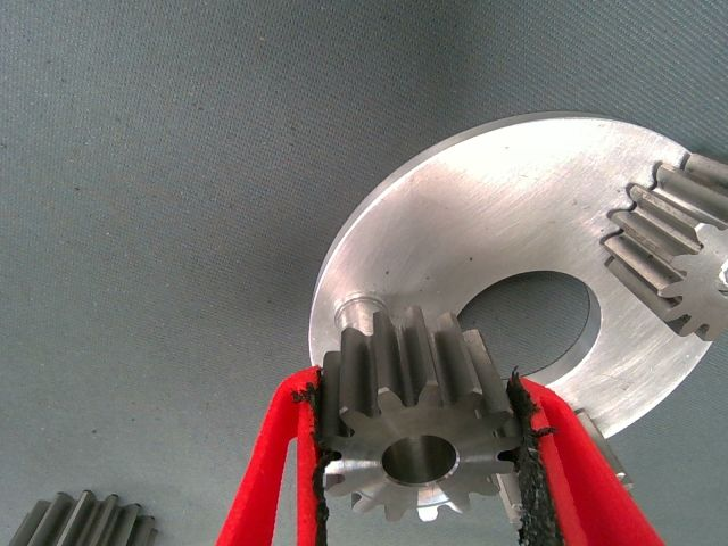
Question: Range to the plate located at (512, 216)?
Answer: It's about 12.2 cm away.

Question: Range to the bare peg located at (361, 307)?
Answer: It's about 12.8 cm away.

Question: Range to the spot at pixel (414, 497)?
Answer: It's about 9.2 cm away.

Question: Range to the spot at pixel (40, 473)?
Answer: It's about 16.5 cm away.

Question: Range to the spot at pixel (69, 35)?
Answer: It's about 9.7 cm away.

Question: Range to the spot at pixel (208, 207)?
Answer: It's about 12.0 cm away.

